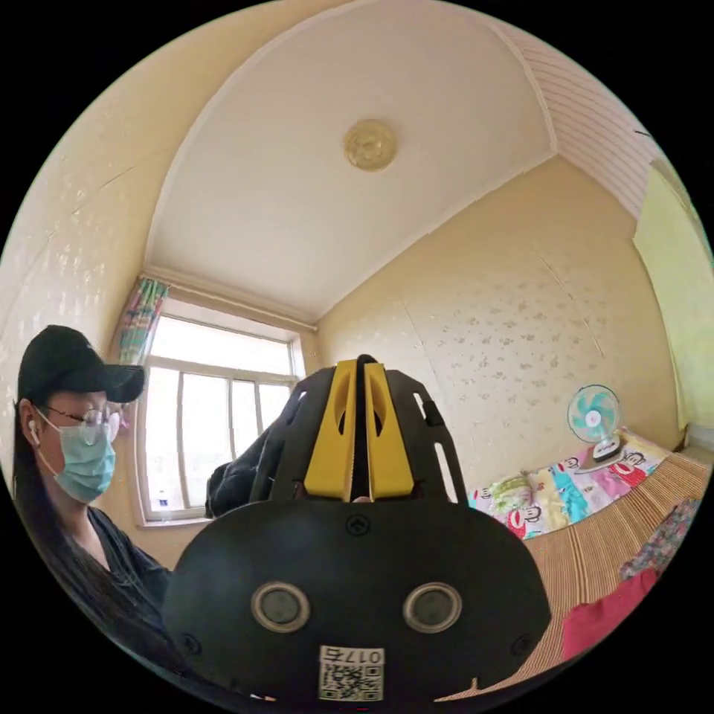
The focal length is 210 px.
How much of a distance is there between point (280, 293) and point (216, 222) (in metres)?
1.210

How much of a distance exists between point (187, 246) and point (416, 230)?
8.210ft

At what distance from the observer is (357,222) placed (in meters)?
1.875

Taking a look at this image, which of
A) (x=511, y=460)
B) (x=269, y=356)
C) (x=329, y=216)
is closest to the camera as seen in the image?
(x=511, y=460)

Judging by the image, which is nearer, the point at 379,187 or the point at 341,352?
the point at 379,187

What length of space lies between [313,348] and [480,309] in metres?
2.160

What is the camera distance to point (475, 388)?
1572 mm

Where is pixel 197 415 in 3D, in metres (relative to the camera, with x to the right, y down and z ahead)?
(-1.522, 0.504, 1.613)

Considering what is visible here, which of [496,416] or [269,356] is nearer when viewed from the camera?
[496,416]

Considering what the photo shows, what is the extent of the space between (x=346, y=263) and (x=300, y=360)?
137.6 cm

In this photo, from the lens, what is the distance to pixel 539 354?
4.130 ft

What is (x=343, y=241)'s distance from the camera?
2063 millimetres

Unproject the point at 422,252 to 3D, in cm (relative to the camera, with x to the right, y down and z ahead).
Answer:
(74.3, -124.1, 209.2)

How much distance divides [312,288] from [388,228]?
120.0 cm

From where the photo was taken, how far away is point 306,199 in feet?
5.034

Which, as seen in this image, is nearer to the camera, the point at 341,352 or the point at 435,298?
the point at 435,298

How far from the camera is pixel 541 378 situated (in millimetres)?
1226

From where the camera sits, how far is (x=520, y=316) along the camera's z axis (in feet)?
4.577

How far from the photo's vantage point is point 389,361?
218.0 centimetres

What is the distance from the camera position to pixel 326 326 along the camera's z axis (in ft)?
9.643

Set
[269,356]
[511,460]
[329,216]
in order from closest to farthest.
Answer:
[511,460]
[329,216]
[269,356]

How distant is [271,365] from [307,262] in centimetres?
134.7

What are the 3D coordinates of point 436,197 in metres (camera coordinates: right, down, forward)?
(0.854, -1.744, 1.693)
